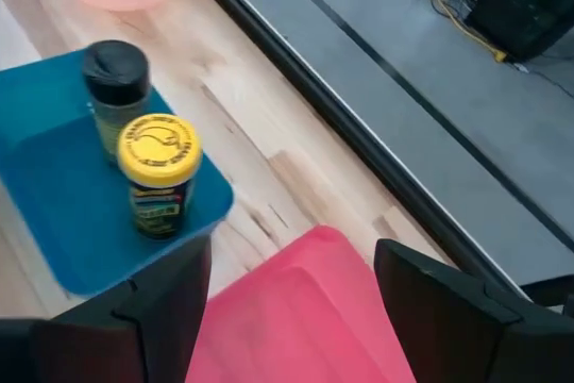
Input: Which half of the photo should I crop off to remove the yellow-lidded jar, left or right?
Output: Left
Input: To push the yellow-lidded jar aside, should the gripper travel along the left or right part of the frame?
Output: Left
